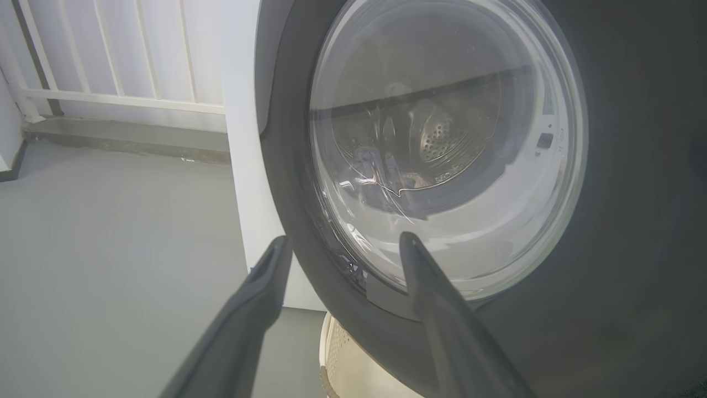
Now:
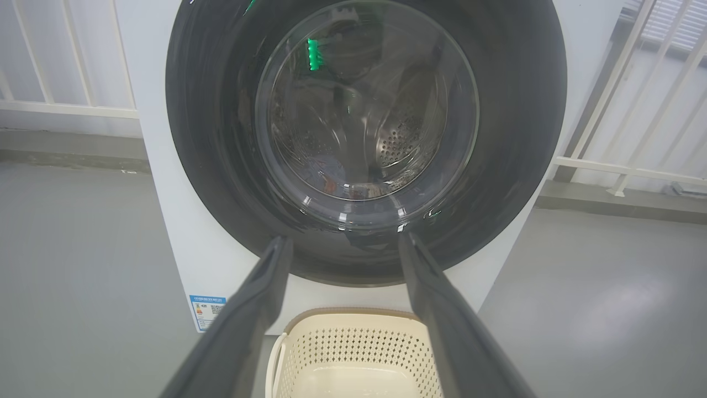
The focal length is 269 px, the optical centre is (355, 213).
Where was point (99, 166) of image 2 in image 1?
[162, 153]
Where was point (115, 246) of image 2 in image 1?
[178, 224]
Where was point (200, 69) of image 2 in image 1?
[281, 65]
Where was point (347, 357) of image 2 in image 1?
hidden
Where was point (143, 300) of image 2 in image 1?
[204, 272]
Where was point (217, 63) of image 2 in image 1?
[295, 60]
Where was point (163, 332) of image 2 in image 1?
[222, 300]
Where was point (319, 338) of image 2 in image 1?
hidden
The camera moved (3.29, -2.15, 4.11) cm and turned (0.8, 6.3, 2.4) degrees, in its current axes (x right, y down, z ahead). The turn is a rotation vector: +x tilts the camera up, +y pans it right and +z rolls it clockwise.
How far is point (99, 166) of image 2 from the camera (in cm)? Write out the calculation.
Same point in image 1: (162, 153)
Lens distortion: too large to triangulate
Estimated depth: about 109.5 cm
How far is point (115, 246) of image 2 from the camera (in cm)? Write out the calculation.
Same point in image 1: (178, 224)
Lens distortion: too large to triangulate
Estimated depth: about 77.4 cm
